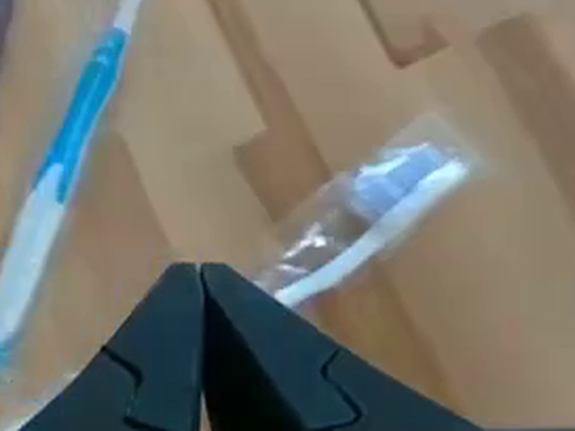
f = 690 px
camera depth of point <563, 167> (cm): 22.5
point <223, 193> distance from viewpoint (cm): 22.2
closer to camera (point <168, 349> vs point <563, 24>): point <168, 349>
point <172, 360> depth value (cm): 7.2
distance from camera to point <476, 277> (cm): 22.1
